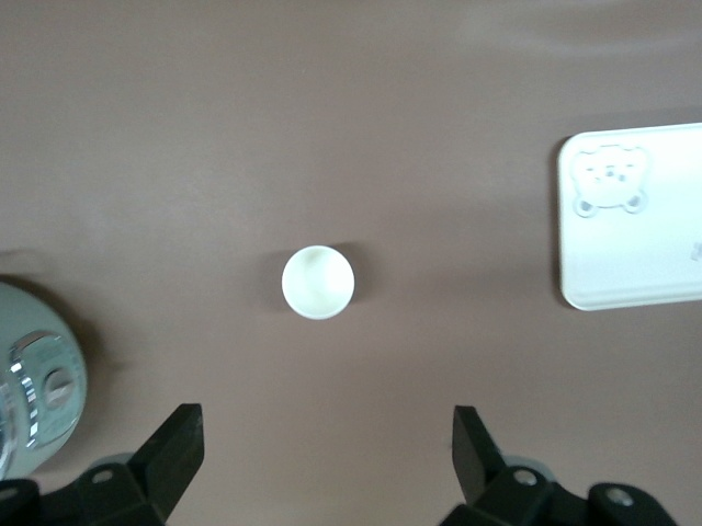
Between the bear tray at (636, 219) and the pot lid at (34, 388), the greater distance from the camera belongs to the bear tray.
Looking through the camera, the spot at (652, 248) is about 540 mm away.
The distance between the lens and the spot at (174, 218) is 517 mm.
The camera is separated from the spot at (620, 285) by 544 mm.
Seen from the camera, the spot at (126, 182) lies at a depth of 509 mm.
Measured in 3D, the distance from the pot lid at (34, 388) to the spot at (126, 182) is 245 mm.
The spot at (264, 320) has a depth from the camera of 537 mm.
